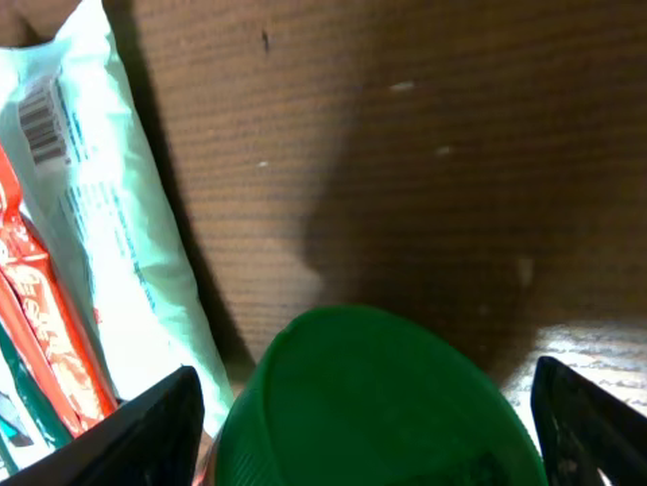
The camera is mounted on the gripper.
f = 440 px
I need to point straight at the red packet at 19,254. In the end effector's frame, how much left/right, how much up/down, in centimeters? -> To line the gripper up with the red packet at 19,254 in its own frame, it should move 8.6 centimeters to the left and 2.3 centimeters up.
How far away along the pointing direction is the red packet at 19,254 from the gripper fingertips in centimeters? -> Counting only the direction the gripper points, the red packet at 19,254 is ahead of the jaw tips by 2.6 centimeters.
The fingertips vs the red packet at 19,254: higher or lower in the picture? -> The fingertips are lower in the picture.
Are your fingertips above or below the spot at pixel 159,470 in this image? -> The fingertips appear above the spot at pixel 159,470 in the image.
